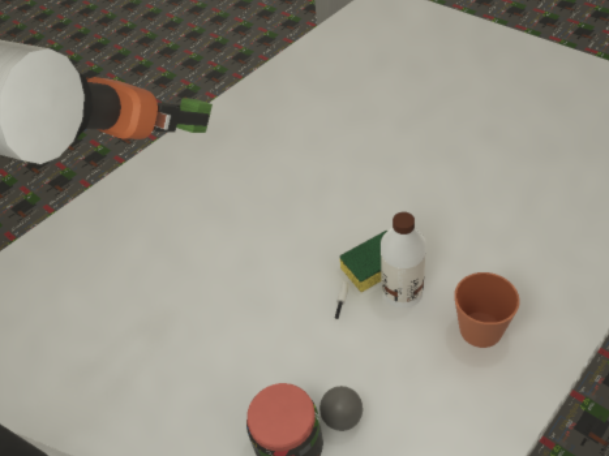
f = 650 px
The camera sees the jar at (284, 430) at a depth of 77.3 centimetres.
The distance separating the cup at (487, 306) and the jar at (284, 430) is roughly 35.9 centimetres.
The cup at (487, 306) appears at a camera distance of 94.6 centimetres.
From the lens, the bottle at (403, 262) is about 89.7 centimetres away.
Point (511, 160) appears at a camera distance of 116.1 centimetres.
